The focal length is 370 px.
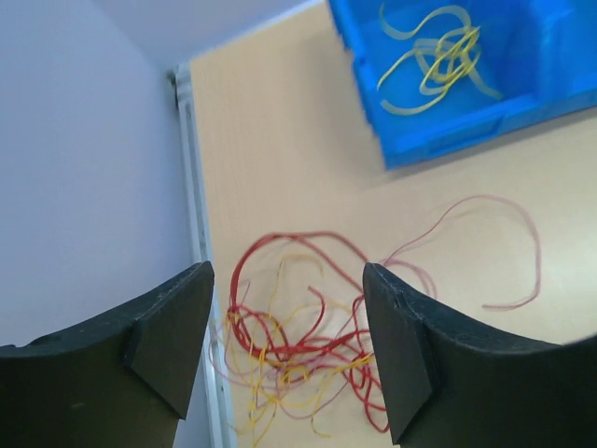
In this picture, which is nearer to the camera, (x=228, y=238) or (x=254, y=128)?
(x=228, y=238)

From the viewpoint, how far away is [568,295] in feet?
1.024

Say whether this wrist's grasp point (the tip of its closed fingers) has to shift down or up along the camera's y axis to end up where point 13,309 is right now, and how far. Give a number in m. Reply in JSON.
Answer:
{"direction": "down", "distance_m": 0.039}

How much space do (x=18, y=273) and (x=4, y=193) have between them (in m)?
0.061

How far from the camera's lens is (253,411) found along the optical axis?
0.363m

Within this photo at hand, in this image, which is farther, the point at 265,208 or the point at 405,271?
the point at 265,208

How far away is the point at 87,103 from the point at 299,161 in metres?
0.238

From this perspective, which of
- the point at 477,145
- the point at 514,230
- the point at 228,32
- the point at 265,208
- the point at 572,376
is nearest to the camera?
the point at 572,376

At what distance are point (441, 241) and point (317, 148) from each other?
0.584ft

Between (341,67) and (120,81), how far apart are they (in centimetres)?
27.9

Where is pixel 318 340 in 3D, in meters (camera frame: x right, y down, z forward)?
(0.017, 0.110, 0.364)

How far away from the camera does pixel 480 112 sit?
0.330 m

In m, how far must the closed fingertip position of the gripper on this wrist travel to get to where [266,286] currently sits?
0.256

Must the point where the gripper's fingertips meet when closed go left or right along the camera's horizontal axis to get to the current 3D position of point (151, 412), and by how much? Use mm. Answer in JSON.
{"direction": "left", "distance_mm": 28}

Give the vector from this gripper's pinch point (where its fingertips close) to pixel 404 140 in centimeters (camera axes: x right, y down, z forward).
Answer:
(10.3, -10.0, 19.5)

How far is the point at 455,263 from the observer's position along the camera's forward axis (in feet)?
1.143

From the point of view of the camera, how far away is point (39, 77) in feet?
1.086

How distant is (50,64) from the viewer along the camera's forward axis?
0.348m

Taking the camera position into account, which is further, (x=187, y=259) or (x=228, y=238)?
(x=187, y=259)

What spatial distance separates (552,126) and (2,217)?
0.486m

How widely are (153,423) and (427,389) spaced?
0.062 metres

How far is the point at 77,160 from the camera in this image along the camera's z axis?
0.345 m

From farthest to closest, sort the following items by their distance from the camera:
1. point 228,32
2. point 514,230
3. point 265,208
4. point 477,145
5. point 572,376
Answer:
point 228,32, point 265,208, point 477,145, point 514,230, point 572,376

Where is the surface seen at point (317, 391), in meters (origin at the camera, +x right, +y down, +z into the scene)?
(0.016, 0.156, 0.350)

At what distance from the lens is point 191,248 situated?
0.468m

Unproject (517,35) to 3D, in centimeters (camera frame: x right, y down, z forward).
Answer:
(19.0, -17.1, 31.8)

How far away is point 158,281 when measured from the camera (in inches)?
15.79
